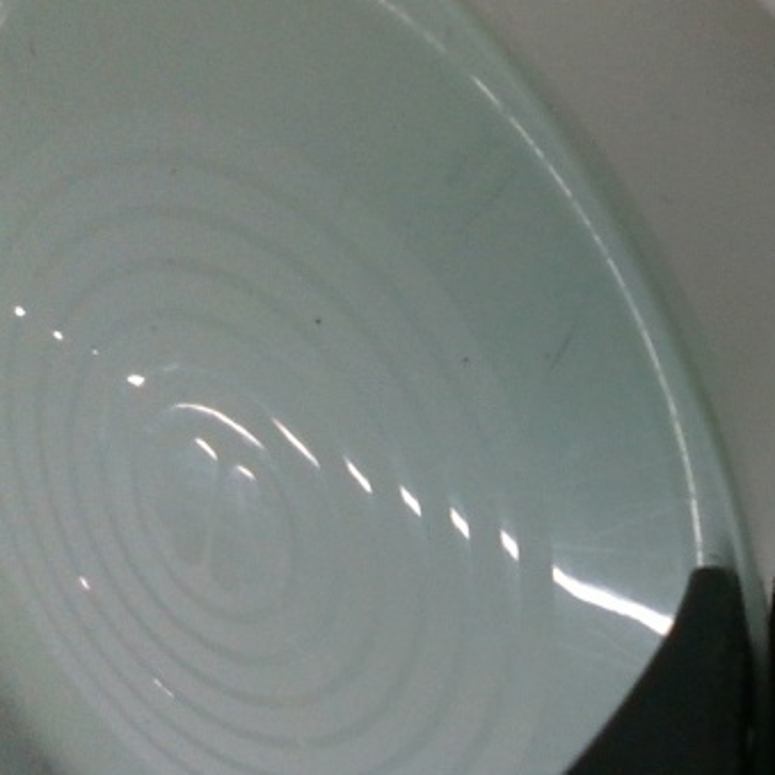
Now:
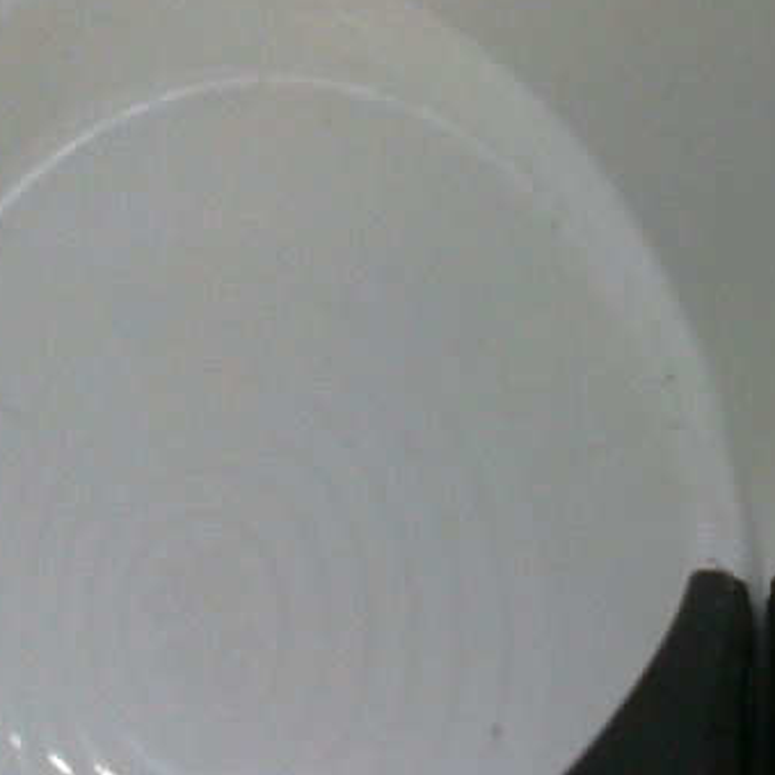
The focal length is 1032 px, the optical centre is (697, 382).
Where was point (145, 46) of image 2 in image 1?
out of view
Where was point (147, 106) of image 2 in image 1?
out of view
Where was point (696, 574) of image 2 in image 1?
on the gripper
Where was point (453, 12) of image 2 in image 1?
out of view
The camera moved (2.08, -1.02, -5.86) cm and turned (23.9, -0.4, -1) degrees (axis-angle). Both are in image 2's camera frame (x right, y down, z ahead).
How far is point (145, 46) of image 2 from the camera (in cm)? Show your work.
In image 1: out of view, so can't triangulate
Depth ≈ 15.3 cm
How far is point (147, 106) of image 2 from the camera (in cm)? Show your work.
In image 1: out of view, so can't triangulate
Depth ≈ 15.2 cm
